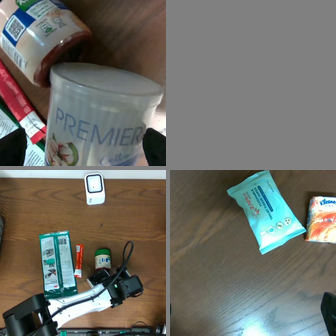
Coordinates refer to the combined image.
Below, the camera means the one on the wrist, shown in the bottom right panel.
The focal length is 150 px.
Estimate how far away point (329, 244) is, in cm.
26.6
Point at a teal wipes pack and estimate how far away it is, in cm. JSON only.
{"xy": [265, 211], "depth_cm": 25.0}
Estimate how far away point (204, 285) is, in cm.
28.7
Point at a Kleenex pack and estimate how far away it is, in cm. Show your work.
Position in the image: (327, 219)
Endpoints: (324, 242), (328, 197)
Size in pixels = √((328 - 324)² + (242 - 197)²) = 45 px
Real size ≈ 7.3 cm
Distance from the camera = focal length × real size / size in pixels = 150 × 7.3 / 45 = 24.3 cm
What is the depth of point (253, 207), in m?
0.251
